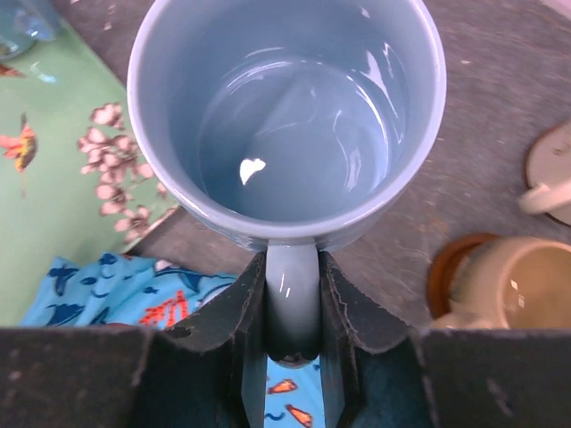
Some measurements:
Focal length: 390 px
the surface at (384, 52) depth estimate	13.2 centimeters
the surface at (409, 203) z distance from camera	37.3 centimeters
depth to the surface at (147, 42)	11.3 centimeters
